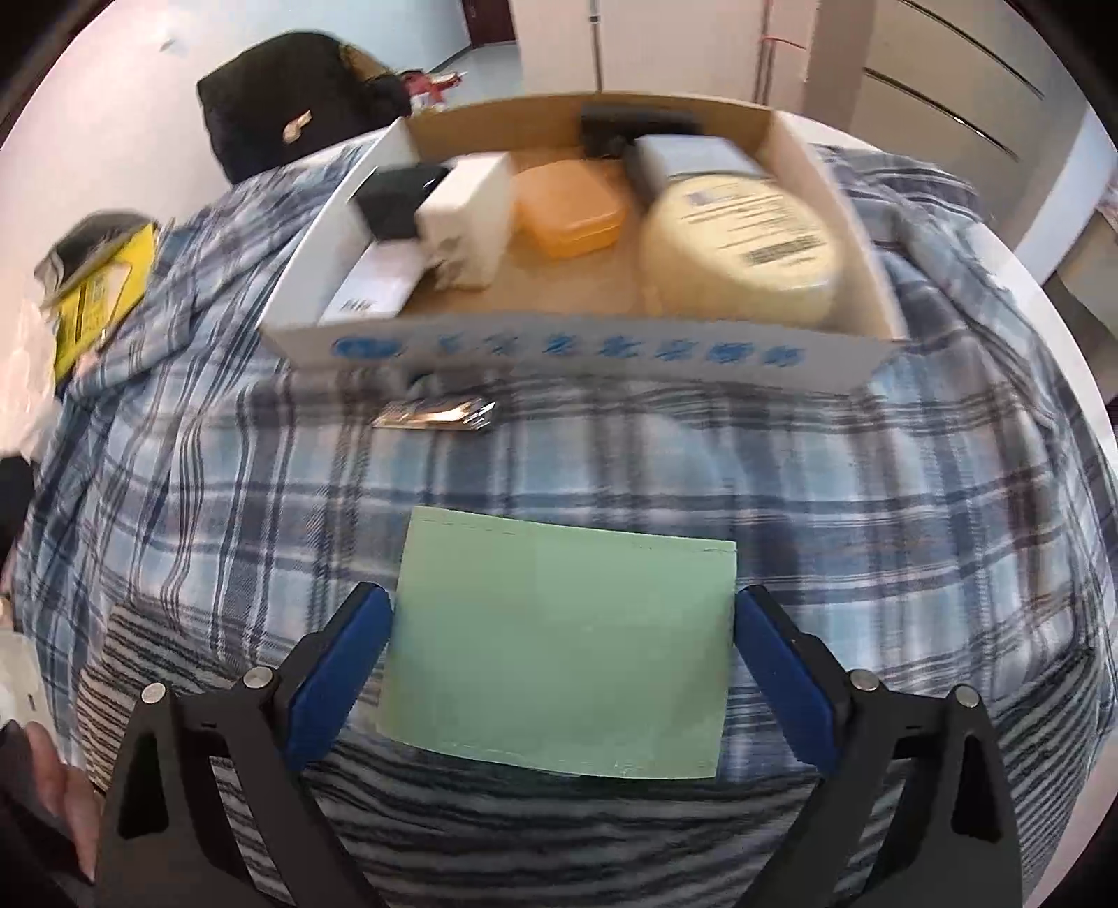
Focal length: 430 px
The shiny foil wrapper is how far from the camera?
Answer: Approx. 14.8cm
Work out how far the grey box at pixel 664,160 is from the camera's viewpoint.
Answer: Approx. 14.8cm
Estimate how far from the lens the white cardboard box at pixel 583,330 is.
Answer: Approx. 12.6cm
